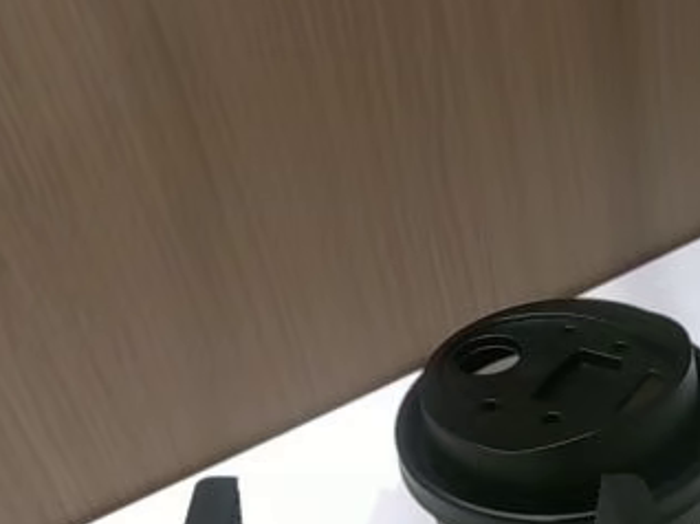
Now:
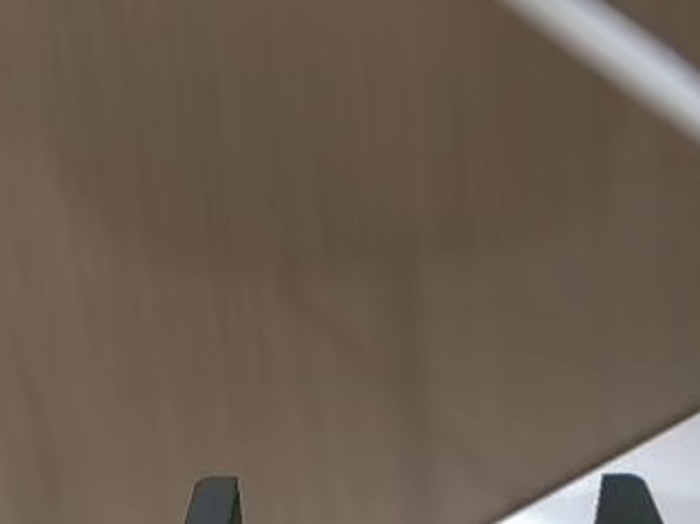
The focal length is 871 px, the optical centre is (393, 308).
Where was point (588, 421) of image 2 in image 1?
out of view
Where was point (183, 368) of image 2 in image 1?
[284, 80]
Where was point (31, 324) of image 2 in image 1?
[105, 29]
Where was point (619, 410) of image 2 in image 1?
out of view
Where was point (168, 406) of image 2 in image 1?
[271, 124]
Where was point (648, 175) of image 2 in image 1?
out of view
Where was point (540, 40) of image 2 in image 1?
out of view
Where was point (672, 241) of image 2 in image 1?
out of view
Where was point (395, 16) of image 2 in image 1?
out of view
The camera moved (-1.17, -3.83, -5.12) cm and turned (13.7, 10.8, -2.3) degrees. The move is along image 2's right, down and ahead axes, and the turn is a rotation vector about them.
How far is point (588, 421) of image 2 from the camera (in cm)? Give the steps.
Same point in image 1: out of view, so can't triangulate
Depth by eye ≈ 59.8 cm
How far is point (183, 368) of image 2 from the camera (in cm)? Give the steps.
Same point in image 1: (284, 80)
Lens distortion: small
With the camera's turn undone = (284, 80) rotated by (-13.7, -10.8, 2.3) degrees = (123, 281)
Shift in y = 281 - 368 = -87 px
Pixels from centre = 281 - 308 = -27 px
Depth = (focal length × move down - pixels from centre × move ahead) / shift = (871 × (-3.83) - (-27) × (-5.12)) / (-87) = (-3335.93 - 138.24) / (-87) = -3474.17 / (-87) = 39.9 cm
